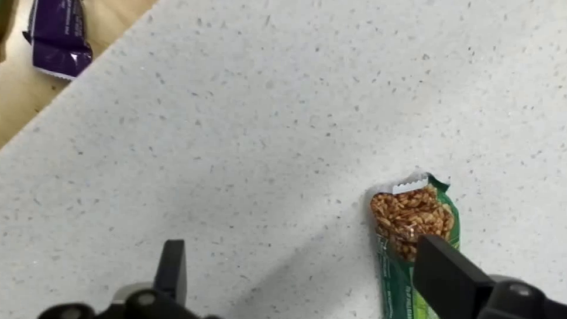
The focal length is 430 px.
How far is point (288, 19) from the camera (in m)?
0.20
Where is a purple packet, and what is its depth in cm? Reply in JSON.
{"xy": [54, 34], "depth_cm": 29.2}
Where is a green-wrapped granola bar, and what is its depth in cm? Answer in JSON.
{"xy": [412, 209], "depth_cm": 22.8}
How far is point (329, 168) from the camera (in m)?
0.23
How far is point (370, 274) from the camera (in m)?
0.26
